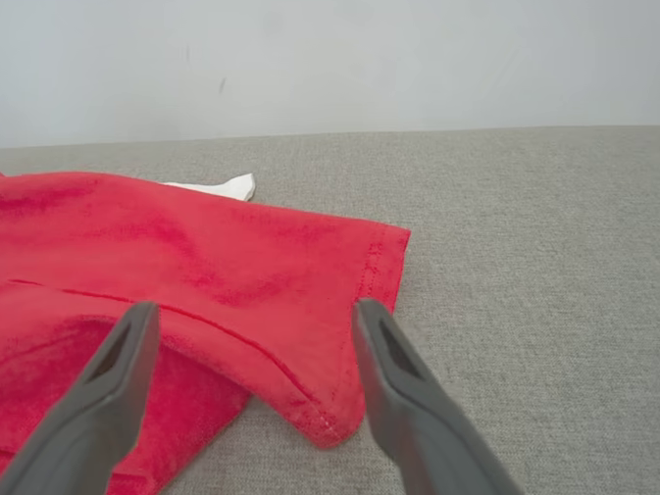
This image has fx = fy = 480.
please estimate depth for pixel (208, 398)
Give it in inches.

About 6.9 in.

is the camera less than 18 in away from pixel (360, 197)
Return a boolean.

True

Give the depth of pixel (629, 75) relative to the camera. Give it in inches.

About 22.3 in.

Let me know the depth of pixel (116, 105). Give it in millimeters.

About 580 mm.

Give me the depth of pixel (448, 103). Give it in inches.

About 23.0 in.

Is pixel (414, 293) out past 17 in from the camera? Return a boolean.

False

